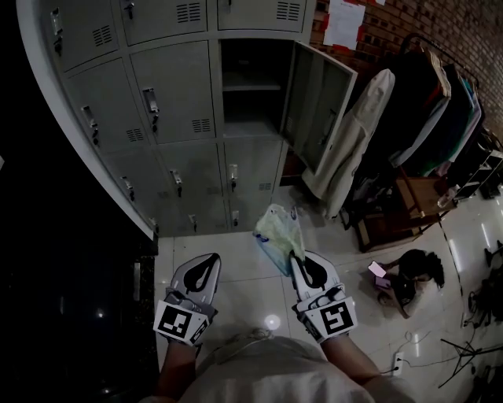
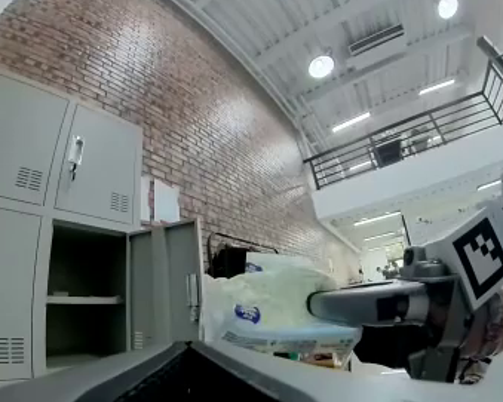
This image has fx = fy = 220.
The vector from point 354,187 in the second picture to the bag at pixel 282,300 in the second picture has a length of 5.09 m.
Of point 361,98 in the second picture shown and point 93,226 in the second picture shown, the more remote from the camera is point 361,98 in the second picture shown.
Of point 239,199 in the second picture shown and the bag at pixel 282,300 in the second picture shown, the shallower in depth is the bag at pixel 282,300 in the second picture shown.
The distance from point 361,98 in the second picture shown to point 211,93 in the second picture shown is 5.13 m.
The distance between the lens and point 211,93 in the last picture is 2.63 m.
